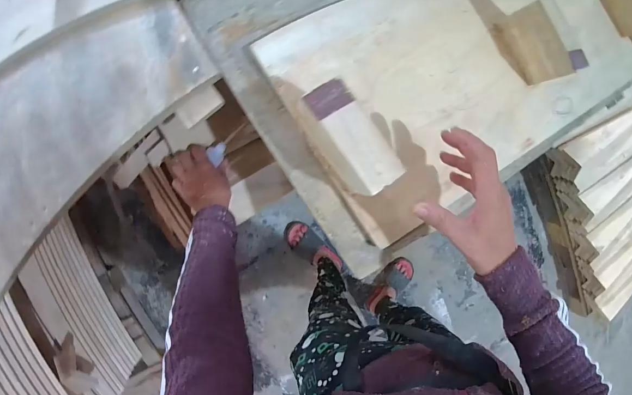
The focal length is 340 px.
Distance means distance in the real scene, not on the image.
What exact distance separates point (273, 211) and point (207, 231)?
0.801 metres

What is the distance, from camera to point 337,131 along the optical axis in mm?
282

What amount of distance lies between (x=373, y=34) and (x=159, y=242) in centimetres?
107.9

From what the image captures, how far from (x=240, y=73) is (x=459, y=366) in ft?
1.376

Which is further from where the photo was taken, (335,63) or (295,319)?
(295,319)

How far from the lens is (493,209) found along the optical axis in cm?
27.3

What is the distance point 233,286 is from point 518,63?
0.495 meters

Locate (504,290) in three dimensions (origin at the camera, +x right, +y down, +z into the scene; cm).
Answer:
(17.6, 8.4, 27.1)

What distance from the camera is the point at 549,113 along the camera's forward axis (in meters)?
0.411

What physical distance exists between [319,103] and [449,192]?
215mm

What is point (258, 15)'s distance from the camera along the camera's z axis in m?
0.380

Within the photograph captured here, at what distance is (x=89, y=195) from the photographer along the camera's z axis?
106.8 centimetres

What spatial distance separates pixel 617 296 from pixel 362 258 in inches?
59.67

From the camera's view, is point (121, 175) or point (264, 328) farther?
point (264, 328)

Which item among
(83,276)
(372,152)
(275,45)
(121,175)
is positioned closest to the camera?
(372,152)

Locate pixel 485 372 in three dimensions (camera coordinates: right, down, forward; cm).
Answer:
(17.9, 18.5, 28.9)

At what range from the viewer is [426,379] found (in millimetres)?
306

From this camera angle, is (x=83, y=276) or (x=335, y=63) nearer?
(x=335, y=63)

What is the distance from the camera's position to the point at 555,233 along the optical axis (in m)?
1.248

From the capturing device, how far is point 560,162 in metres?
1.021

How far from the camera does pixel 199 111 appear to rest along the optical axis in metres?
0.398

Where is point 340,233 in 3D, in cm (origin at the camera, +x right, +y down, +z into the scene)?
(3.0, 4.4, 40.9)

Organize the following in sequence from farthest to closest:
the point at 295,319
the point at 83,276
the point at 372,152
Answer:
the point at 295,319 > the point at 83,276 > the point at 372,152
